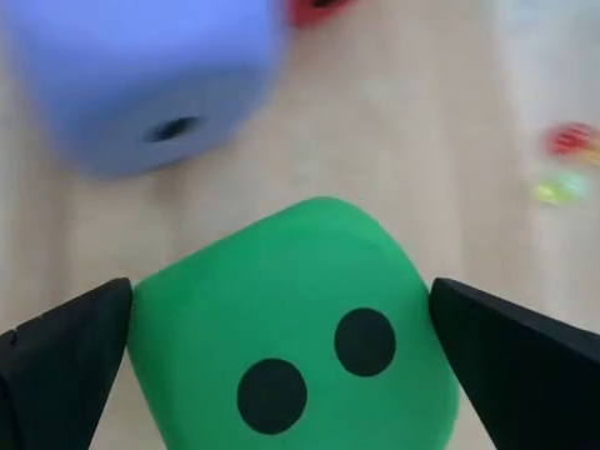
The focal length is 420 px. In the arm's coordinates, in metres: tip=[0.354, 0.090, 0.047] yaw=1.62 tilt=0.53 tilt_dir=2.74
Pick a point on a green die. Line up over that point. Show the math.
Green die: pixel (291, 319)
Going straight down, the gripper lands at: (281, 304)
Gap right in the image ≈ -0.002 m
Gap up in the image ≈ -0.002 m
Image right, in the arm's axes = (cos(yaw), sin(yaw)) = (cos(1.62), sin(1.62)) = (-0.049, 0.999)
Image up, in the arm's axes = (-sin(yaw), cos(yaw)) = (-0.999, -0.049)
Move = gap right * image right + gap up * image up = -0.002 * (-0.049, 0.999) + (-0.002) * (-0.999, -0.049) = (0.002, -0.002) m
Goal = tip + move = (0.354, 0.090) + (0.002, -0.002) = (0.356, 0.088) m
Distance to move = sqrt(0.002^2 + (-0.002)^2) = 0.003 m
Lined up before moving (within 0.02 m)? 0.003 < 0.02, so yes
